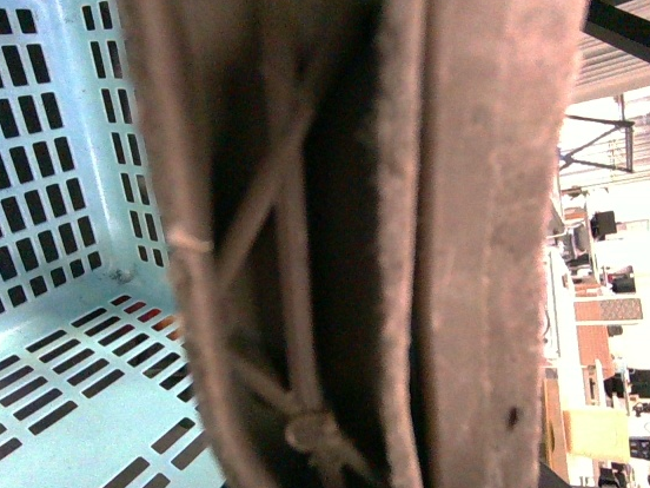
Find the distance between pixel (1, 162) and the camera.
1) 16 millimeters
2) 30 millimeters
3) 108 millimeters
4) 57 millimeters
3)
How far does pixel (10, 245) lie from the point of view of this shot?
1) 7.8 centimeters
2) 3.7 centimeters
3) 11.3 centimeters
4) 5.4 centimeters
3)
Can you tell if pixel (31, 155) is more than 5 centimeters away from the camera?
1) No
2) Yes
2)
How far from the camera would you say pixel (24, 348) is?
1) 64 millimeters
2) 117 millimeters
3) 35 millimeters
2)
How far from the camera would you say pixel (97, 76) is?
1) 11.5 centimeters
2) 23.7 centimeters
1)
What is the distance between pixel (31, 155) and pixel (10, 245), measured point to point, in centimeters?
2.2 centimeters.
